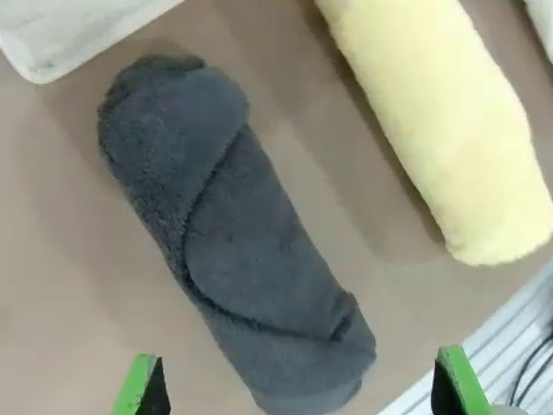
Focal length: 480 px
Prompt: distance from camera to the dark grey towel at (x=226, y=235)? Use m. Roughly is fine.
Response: 0.22 m

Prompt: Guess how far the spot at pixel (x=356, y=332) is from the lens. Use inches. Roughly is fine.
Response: 10 in

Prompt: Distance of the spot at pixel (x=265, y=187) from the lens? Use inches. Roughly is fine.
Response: 9 in

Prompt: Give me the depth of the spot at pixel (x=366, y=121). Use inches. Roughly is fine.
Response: 12 in

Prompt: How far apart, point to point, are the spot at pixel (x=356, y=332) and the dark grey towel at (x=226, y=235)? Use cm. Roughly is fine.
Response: 9 cm

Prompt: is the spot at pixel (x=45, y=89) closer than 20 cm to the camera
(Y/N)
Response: N

